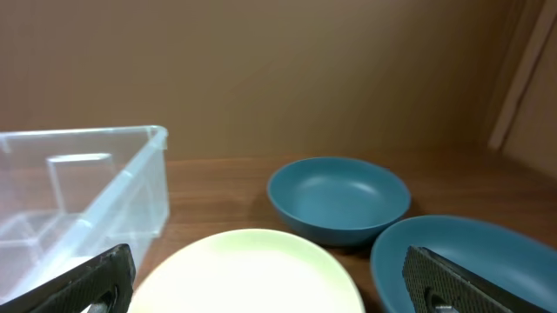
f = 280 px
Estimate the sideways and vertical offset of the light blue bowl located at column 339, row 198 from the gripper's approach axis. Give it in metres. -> 0.102 metres to the right, then 0.183 metres down
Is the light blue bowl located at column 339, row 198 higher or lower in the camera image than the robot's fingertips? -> higher
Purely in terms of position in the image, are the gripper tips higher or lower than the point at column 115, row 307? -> higher
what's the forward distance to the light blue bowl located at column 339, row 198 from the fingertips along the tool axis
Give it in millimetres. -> 318 millimetres
